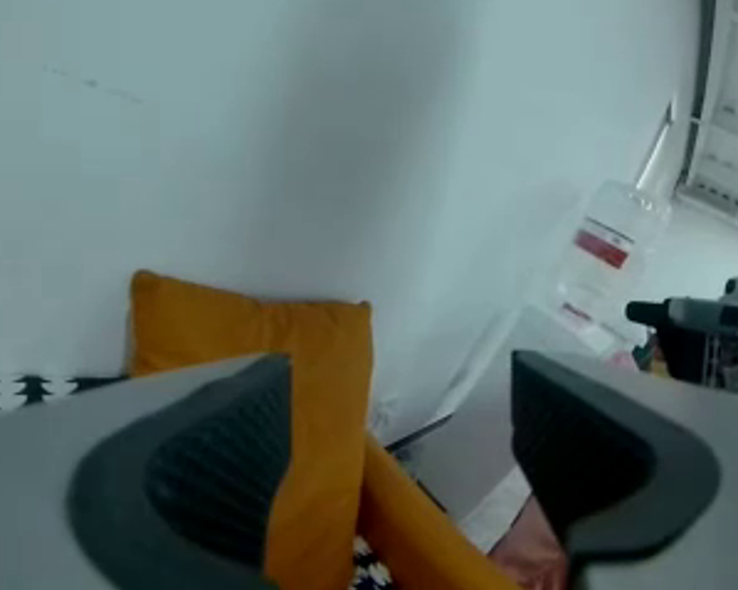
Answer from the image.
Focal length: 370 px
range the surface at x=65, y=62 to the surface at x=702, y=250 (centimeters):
649.6
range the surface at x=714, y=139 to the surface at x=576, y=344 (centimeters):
418.4
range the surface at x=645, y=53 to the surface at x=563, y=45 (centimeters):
76.6
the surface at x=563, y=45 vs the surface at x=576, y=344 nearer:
surface at x=563, y=45
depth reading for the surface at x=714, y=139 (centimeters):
296.5
